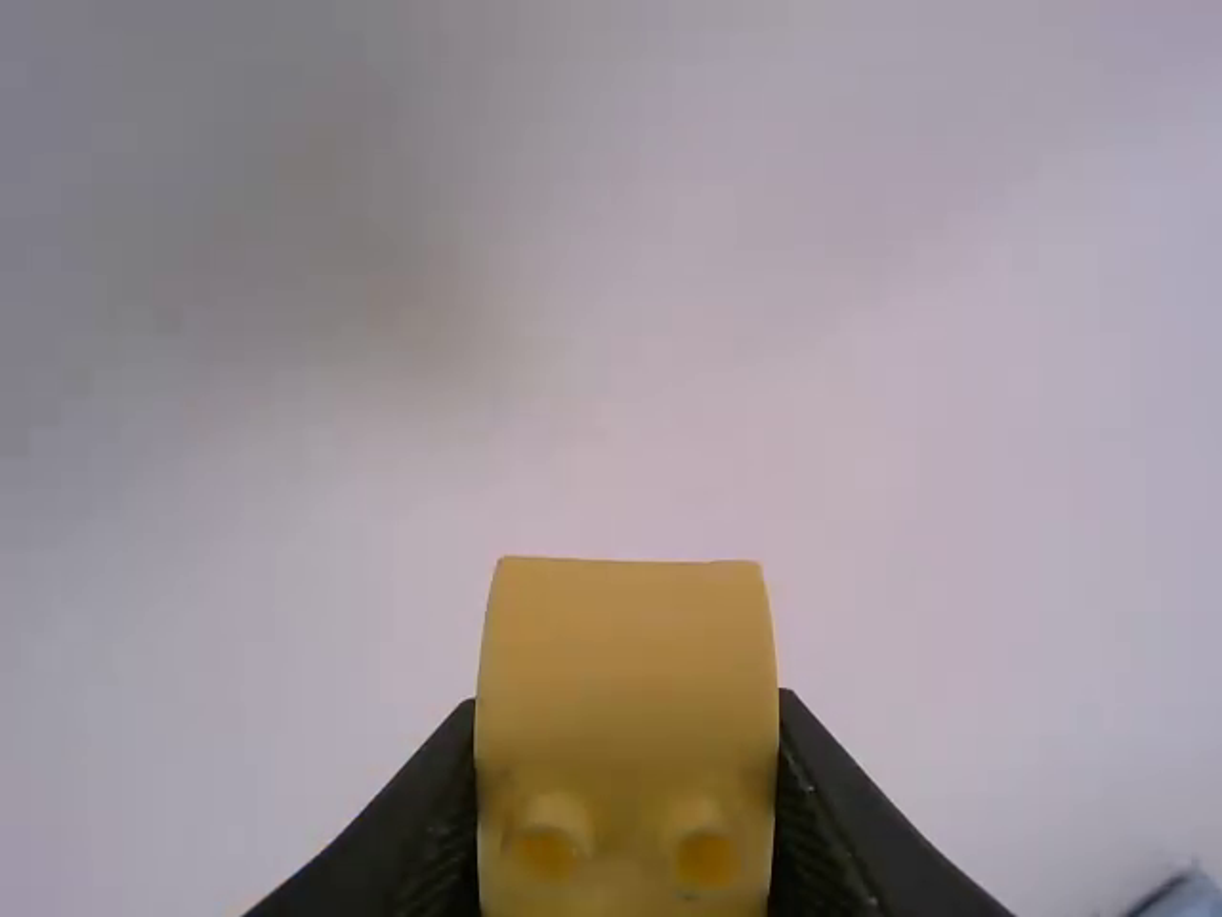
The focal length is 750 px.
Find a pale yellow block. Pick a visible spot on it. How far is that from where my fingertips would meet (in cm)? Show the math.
Where the fingertips would meet: at (631, 736), depth ≈ 9.5 cm
Pale yellow block: at (625, 698), depth ≈ 7.7 cm
Forward = object depth − fingertip depth = 7.7 − 9.5 = -1.8 cm
Right of the fingertips ≈ -0.1 cm
Down from the fingertips ≈ -1.0 cm
Straight-line distance = √(forward² + right² + down²) = √((-1.8)² + (-0.1)² + (-1.0)²) = 2.1 cm
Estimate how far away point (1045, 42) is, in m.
0.171
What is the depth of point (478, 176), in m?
0.141
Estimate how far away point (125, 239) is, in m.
0.125
